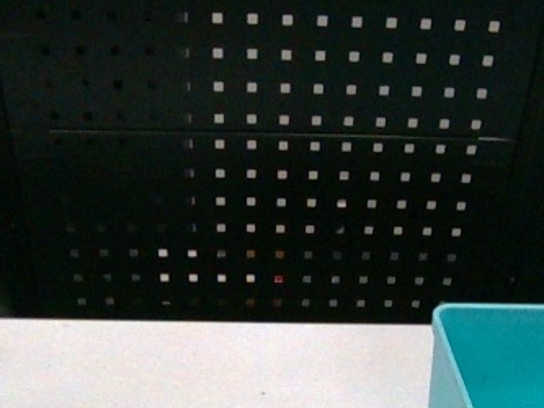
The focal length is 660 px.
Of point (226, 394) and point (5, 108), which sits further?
point (5, 108)

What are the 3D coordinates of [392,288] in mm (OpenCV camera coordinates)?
(159, 112, 863)

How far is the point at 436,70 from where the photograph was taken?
0.754 metres

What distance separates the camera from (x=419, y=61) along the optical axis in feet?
2.458

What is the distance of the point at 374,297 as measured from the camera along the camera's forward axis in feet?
2.849

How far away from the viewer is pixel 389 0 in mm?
722

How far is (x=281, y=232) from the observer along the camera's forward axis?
2.713 ft

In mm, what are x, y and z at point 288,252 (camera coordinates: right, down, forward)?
(21, 62, 838)

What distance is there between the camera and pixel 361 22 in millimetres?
731

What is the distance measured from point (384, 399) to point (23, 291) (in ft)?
1.793

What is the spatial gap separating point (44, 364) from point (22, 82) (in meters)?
0.361

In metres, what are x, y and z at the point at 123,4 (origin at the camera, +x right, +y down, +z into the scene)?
(-0.153, -0.204, 0.716)

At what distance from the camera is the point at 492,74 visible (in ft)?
2.484

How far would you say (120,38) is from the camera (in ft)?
2.395

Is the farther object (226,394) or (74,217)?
(74,217)

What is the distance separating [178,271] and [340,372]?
0.384 m

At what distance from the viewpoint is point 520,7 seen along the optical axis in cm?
72.9

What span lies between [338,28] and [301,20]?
1.61 inches

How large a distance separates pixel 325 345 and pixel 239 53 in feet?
1.156

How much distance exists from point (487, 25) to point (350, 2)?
0.151 m
